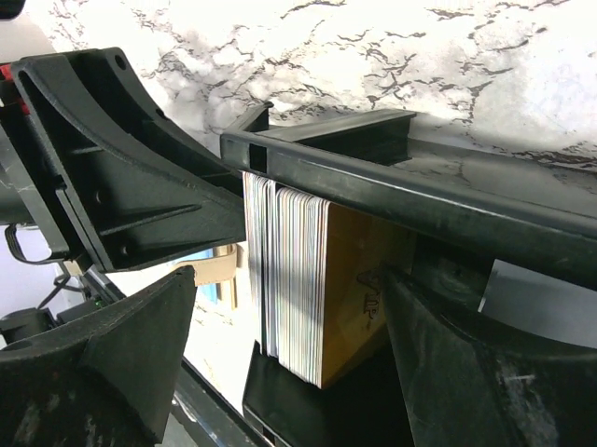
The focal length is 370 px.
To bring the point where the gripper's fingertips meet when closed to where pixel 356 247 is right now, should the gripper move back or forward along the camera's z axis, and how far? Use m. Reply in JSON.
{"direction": "back", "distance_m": 0.026}

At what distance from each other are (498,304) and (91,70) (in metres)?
0.214

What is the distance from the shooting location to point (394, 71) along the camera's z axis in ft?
0.472

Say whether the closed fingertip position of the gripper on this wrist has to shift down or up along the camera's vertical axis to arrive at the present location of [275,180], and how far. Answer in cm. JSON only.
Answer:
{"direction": "up", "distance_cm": 3.2}

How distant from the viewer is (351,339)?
14.2 centimetres

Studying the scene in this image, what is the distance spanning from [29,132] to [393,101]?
0.156 meters

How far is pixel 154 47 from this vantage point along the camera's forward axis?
253mm

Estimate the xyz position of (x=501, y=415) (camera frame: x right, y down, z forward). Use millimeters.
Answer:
(33, 32, 60)

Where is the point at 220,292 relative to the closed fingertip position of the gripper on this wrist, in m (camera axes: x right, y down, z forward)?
(-0.060, 0.035, 0.150)

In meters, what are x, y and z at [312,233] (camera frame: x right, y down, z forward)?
(0.004, 0.002, 0.113)

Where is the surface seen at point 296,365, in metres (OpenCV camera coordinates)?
(-0.002, 0.055, 0.144)

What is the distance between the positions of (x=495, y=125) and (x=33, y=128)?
0.613 feet

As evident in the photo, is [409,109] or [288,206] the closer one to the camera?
[288,206]

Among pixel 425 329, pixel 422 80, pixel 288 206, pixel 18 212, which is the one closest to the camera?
pixel 425 329

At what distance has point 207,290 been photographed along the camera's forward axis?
0.984 feet

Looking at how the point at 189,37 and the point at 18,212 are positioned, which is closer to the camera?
the point at 18,212

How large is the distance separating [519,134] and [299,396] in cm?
12.4

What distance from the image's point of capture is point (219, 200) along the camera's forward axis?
0.177m

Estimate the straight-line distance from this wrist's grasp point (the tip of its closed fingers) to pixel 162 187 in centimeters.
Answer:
7.5

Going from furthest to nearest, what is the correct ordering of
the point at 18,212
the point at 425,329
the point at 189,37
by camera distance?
the point at 189,37
the point at 18,212
the point at 425,329

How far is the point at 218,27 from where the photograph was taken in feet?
0.666

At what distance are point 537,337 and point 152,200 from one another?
0.162 metres

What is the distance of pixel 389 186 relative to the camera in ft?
0.256

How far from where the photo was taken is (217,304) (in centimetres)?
31.2

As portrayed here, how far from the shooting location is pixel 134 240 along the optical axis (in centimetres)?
18.7

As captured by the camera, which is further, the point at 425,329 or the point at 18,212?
the point at 18,212

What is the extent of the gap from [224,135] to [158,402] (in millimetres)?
82
